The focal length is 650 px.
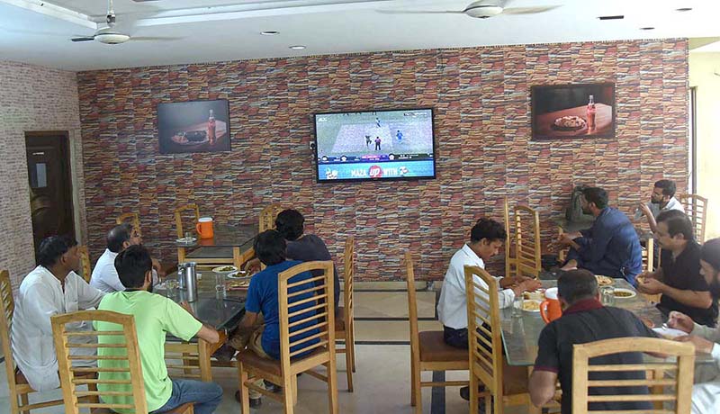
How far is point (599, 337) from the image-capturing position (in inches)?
85.5

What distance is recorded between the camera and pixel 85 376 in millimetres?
3350

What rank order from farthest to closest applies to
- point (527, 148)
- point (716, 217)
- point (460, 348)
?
point (716, 217)
point (527, 148)
point (460, 348)

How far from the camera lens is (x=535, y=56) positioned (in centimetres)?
634

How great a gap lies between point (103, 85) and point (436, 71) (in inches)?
142

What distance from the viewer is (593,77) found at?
630 cm

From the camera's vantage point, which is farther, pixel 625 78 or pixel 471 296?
pixel 625 78

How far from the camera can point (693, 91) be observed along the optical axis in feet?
25.4

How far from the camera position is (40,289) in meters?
3.26

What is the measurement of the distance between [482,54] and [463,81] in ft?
1.06

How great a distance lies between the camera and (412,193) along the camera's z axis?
6.63m

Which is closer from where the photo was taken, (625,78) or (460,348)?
(460,348)

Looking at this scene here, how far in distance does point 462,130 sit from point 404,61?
900mm

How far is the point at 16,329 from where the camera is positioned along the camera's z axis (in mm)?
3260

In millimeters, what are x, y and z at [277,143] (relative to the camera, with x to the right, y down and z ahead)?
(-865, -666, 6773)

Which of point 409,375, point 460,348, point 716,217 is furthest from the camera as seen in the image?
point 716,217

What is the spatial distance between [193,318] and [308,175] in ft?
13.2

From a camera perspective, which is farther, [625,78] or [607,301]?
[625,78]

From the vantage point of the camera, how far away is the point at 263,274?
3.33 meters

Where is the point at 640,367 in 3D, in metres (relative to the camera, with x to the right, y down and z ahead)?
(0.89, 0.51, 2.06)

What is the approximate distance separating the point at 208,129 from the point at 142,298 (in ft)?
14.3

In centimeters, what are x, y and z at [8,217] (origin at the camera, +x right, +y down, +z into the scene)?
(-320, 9, 588)

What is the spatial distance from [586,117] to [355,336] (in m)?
3.20
